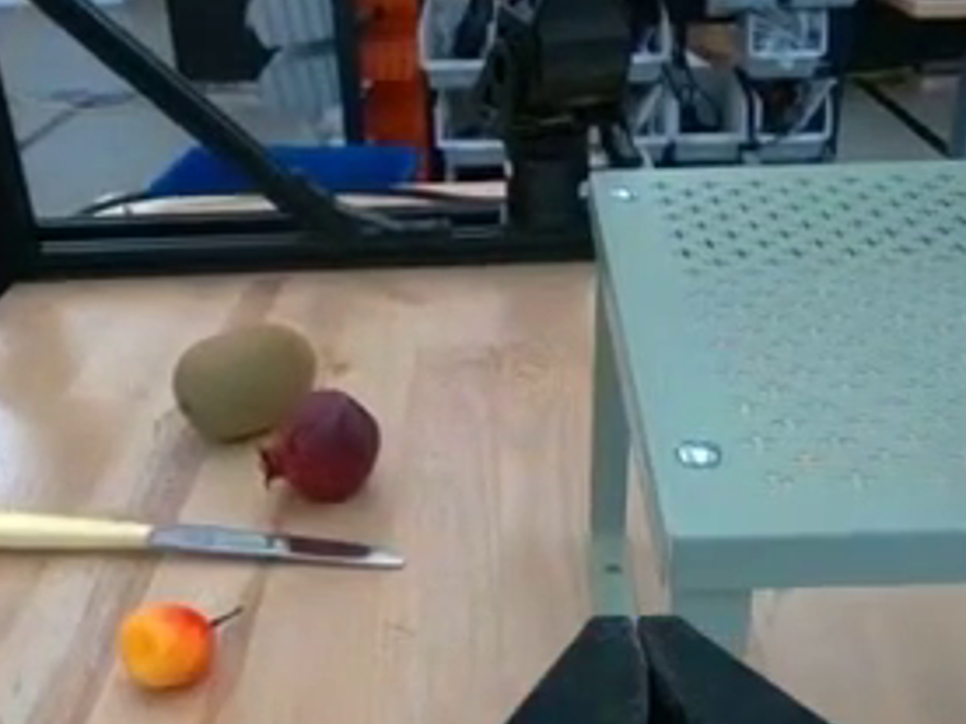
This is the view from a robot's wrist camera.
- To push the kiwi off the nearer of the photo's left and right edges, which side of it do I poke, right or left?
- Right.
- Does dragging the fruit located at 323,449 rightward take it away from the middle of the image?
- No.
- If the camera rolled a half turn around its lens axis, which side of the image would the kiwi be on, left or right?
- Right.
